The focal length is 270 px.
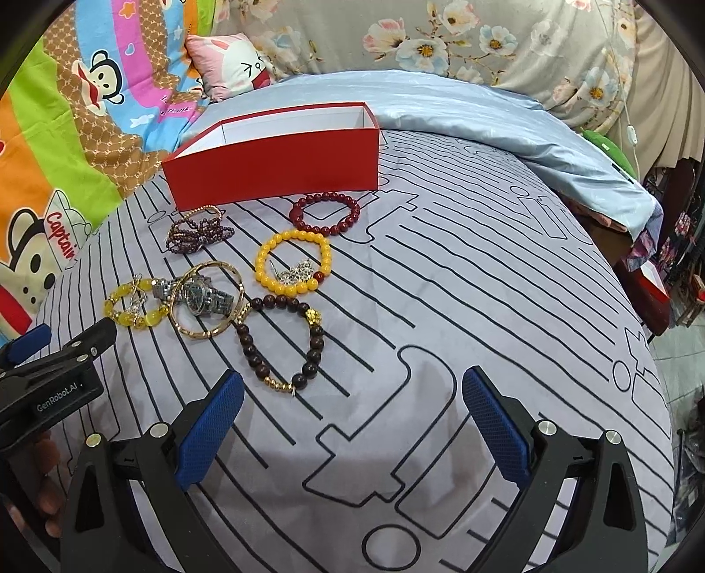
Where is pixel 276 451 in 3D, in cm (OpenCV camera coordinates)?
(-3.6, 7.3, 11.0)

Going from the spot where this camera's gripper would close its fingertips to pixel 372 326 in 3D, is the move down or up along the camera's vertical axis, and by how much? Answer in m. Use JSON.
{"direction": "up", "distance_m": 0.019}

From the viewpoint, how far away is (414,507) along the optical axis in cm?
9.2

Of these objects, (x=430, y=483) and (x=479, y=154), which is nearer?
(x=430, y=483)

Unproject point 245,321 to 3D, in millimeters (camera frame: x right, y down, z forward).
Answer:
(-68, 16, 162)

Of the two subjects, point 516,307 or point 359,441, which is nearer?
point 359,441

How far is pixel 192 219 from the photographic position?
9.54 inches

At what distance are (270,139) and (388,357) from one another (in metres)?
0.206

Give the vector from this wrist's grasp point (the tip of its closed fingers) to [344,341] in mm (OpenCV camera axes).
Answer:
(-6, -11, 23)

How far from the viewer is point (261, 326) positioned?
0.159m

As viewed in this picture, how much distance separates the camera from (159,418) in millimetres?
115

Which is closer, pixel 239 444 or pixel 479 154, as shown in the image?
pixel 239 444

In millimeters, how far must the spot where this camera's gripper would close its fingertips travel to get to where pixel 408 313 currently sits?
53

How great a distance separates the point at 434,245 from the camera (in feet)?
0.663

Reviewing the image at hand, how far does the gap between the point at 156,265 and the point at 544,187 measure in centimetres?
47.7

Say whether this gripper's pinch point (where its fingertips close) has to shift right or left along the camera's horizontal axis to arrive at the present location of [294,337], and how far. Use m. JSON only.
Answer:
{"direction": "left", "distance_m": 0.035}

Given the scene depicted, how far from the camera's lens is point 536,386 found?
124mm

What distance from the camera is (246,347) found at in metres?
0.143

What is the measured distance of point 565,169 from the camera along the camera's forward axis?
0.367m

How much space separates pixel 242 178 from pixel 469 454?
28.4cm

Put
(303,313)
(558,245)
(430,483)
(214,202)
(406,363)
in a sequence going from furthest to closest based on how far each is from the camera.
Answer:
(214,202), (558,245), (303,313), (406,363), (430,483)

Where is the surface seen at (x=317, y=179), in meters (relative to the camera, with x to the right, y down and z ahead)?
(-0.035, -0.113, 0.245)

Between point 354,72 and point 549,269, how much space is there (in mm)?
1141

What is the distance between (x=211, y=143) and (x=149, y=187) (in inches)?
5.05

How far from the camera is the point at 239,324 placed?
0.156 m

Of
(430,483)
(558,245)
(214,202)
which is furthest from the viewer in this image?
(214,202)

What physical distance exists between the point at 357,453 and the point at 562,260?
225 millimetres
